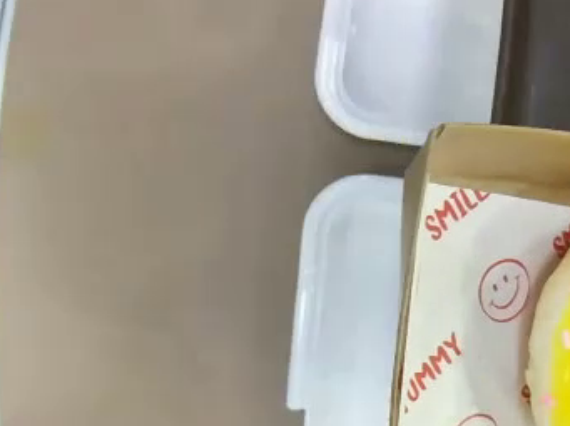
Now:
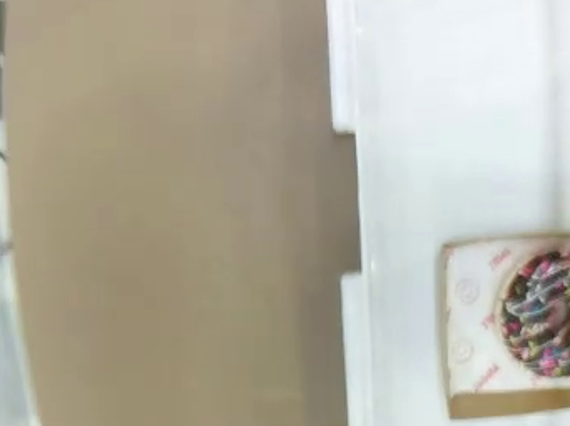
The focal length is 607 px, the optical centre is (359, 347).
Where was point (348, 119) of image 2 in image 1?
[297, 400]
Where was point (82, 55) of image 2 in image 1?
[65, 279]
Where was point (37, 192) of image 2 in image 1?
[23, 391]
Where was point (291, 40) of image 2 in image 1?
[258, 306]
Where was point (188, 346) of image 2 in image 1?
out of view
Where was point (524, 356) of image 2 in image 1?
out of view
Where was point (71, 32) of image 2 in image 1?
[54, 252]
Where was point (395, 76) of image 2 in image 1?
[347, 355]
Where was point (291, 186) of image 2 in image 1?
out of view
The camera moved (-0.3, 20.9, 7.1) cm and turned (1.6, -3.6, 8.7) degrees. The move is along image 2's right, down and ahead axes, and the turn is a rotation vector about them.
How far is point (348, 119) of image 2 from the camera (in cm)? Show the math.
Match in image 1: (297, 400)
Lens distortion: too large to triangulate
Estimated depth ≈ 38.5 cm
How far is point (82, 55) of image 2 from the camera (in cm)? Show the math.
Match in image 1: (65, 279)
Lens distortion: too large to triangulate
Estimated depth ≈ 38.2 cm
